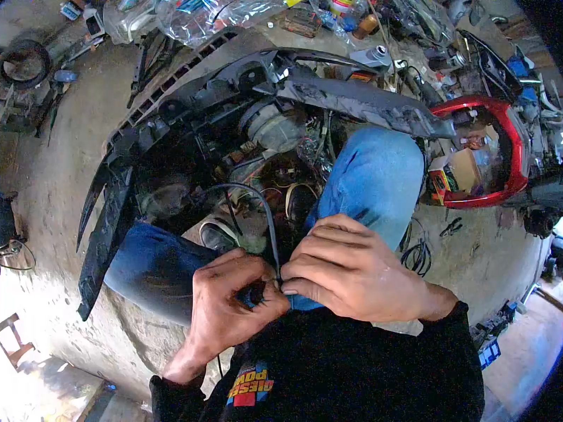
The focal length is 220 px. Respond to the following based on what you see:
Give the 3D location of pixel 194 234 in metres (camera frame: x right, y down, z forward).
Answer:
(-0.282, 0.077, 0.662)

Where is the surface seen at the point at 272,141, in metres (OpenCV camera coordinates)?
(-0.009, -0.072, 0.218)

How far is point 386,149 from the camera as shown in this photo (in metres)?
0.220

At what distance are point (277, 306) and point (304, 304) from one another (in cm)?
6.4

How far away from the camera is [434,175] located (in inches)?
25.63

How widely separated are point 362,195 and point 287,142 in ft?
0.385

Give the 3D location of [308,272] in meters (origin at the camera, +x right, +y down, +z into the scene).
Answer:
(0.024, 0.053, 0.182)

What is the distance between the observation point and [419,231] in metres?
0.709

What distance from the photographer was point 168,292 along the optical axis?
0.281 meters

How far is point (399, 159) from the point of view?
21.8cm

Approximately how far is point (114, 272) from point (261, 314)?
8.47 inches

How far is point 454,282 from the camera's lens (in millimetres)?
818

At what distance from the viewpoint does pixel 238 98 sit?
0.598ft

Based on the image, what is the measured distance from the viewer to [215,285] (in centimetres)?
18.0

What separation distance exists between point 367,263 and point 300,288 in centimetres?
7.0

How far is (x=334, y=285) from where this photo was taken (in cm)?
16.5
